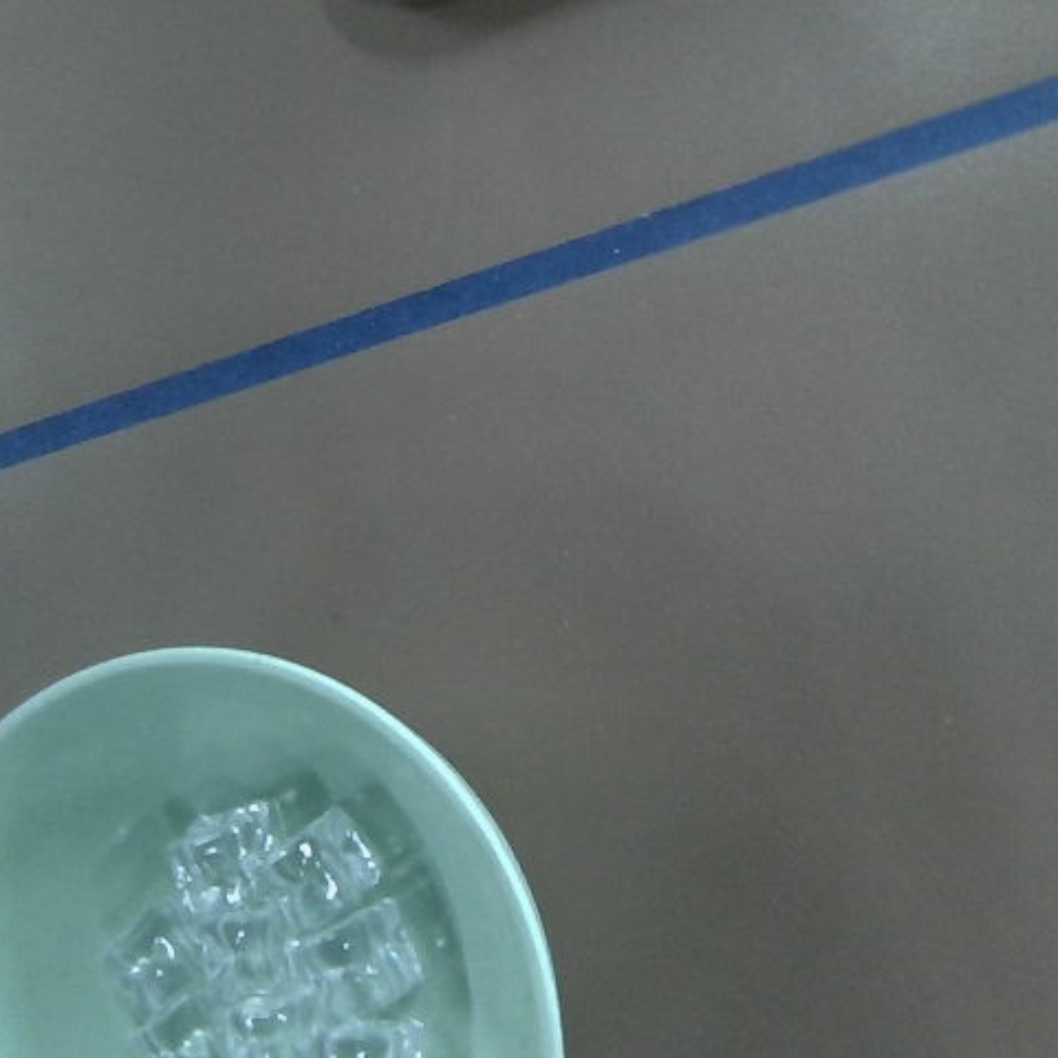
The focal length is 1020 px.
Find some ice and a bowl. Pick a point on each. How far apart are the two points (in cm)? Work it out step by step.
Ice: at (325, 871), depth ≈ 22.6 cm
Bowl: at (20, 854), depth ≈ 21.8 cm
Offset across the image ≈ 6.4 cm
Depth offset = 22.6 - 21.8 = 0.8 cm
Straight-line distance = √(offset across the image² + depth offset²) = √(6.4² + 0.8²) = 6.4 cm
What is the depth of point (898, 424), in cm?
21.6
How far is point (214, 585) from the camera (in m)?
0.25
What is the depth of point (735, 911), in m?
0.21
